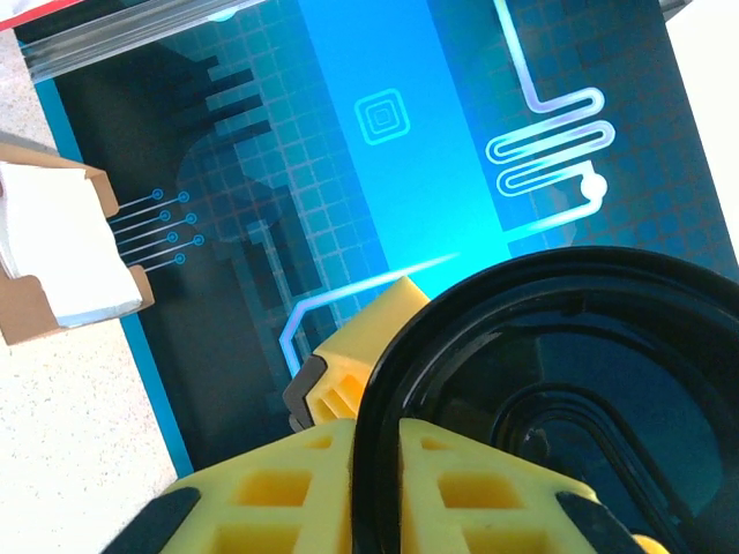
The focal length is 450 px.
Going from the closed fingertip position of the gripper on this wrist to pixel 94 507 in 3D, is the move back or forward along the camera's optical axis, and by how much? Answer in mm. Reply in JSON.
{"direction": "forward", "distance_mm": 406}

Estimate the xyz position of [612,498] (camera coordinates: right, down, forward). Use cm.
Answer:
(4.9, 4.5, 9.0)

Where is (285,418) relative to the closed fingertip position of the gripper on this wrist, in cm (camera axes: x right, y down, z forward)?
(-13.8, 19.8, 64.0)

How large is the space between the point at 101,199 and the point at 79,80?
0.752ft

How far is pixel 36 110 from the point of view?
2.086ft

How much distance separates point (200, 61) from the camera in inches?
28.08

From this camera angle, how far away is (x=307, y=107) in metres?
0.71

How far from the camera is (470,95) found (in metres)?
0.70

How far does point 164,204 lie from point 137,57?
0.789 feet

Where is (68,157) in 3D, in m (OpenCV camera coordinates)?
(-0.481, -0.190, 0.711)

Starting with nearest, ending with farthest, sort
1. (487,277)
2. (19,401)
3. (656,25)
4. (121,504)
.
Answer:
(487,277) → (19,401) → (121,504) → (656,25)

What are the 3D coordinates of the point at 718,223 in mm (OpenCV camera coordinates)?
(541, -82, 688)

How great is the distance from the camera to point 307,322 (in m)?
0.73

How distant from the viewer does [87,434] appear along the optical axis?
524 millimetres

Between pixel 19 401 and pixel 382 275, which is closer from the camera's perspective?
pixel 19 401

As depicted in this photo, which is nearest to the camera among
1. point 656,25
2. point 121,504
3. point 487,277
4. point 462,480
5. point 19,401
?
point 462,480

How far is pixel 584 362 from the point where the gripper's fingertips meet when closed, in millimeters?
47

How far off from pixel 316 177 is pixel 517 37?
0.38 metres

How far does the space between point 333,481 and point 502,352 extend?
0.05 m

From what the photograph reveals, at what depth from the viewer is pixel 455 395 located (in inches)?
3.81

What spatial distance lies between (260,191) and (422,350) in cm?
67.4

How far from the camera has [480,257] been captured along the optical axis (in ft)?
2.33

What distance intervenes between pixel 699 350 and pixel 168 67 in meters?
0.82

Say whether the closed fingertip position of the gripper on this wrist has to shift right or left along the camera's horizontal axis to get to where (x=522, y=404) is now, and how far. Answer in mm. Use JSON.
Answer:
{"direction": "right", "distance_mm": 32}

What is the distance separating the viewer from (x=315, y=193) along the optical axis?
71.8 centimetres

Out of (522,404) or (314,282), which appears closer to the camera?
(522,404)

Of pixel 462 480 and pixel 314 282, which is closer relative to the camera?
pixel 462 480
